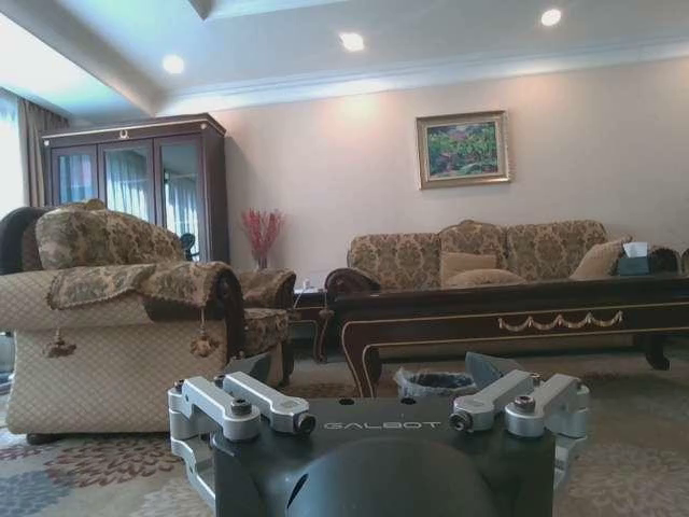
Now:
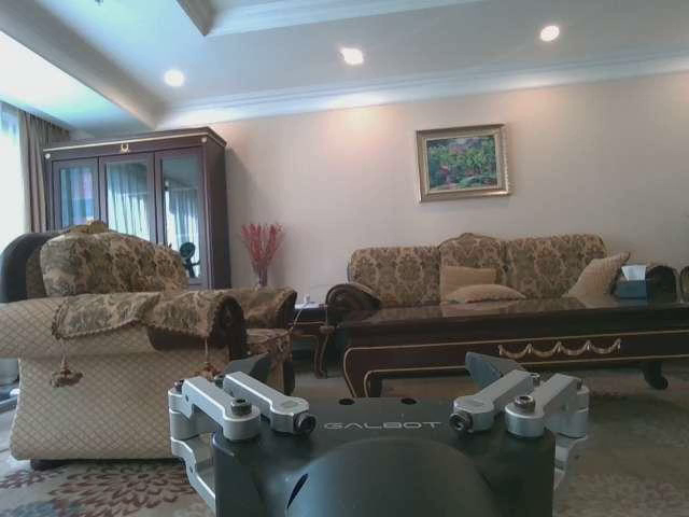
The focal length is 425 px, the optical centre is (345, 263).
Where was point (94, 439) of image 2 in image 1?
[90, 413]
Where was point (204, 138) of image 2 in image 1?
[203, 124]
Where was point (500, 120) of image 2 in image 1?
[501, 106]
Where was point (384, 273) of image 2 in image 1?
[384, 259]
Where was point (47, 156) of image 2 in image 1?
[46, 143]
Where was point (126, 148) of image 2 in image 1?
[125, 134]
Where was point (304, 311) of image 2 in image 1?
[303, 296]
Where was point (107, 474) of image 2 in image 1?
[103, 447]
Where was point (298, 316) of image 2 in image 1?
[297, 300]
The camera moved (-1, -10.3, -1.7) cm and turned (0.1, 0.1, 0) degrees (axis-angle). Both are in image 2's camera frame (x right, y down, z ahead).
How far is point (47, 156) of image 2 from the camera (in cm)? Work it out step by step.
Match in image 1: (46, 143)
Lens distortion: small
Corrected for the turn = (46, 143) rotated by (-0.1, -0.1, 0) degrees = (45, 144)
Disparity in y = 144 - 156 = -12 px
Pixels from centre = 144 - 263 = -119 px
Depth = (focal length · move down - pixels from centre · move ahead) / disparity = (425 · (-10.3) - (-119) · (-1.7)) / (-12) = (-4377.5 - 202.3) / (-12) = -4579.8 / (-12) = 381.7 cm
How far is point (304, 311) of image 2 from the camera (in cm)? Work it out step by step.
Match in image 1: (303, 296)
Lens distortion: small
Corrected for the turn = (303, 296) rotated by (-0.1, -0.1, 0) degrees = (302, 297)
Disparity in y = 297 - 311 = -14 px
Pixels from centre = 297 - 263 = 34 px
Depth = (focal length · move down - pixels from centre · move ahead) / disparity = (425 · (-10.3) - 34 · (-1.7)) / (-14) = (-4377.5 - (-57.8)) / (-14) = -4319.7 / (-14) = 308.6 cm
